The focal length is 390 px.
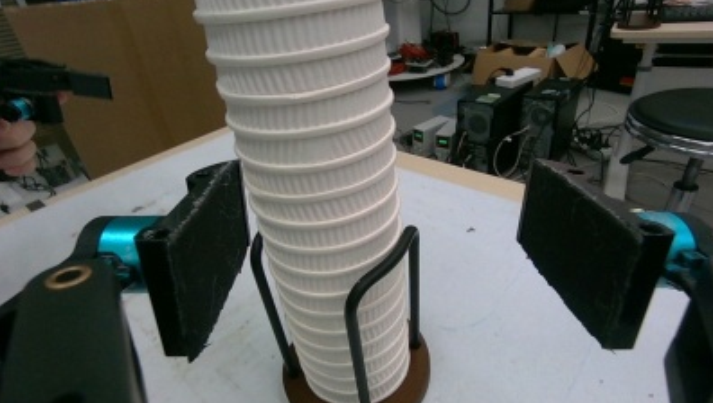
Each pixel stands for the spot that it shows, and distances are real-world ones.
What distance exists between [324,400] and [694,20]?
146.4 centimetres

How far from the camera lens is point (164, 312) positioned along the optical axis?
7.3cm

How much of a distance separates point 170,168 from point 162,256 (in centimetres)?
64.6

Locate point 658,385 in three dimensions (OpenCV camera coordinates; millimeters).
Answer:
(197, 121, 255)

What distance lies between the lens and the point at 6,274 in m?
0.441

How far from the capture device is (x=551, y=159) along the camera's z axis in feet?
5.678

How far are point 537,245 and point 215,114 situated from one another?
7.336ft

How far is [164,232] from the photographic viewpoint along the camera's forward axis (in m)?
0.073

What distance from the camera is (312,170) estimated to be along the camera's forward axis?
0.160m

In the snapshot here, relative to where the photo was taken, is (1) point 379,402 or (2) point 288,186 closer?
(2) point 288,186

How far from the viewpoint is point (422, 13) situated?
3.574m

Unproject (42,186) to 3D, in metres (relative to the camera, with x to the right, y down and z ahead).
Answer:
(-1.571, -0.077, 1.927)

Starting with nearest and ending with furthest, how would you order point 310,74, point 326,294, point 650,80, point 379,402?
point 310,74
point 326,294
point 379,402
point 650,80

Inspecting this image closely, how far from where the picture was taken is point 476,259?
1.233 ft

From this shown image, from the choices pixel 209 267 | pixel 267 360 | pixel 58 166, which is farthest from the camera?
pixel 58 166

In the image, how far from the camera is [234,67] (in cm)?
14.7

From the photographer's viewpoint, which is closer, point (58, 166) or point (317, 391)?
point (317, 391)

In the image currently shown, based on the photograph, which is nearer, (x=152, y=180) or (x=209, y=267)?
(x=209, y=267)

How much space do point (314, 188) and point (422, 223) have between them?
0.285m

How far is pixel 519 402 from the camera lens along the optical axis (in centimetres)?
25.5

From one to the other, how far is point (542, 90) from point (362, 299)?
72.14 inches

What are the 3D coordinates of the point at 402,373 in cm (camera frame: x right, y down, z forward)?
(3.0, 11.4, 25.8)

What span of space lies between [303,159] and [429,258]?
0.837 feet
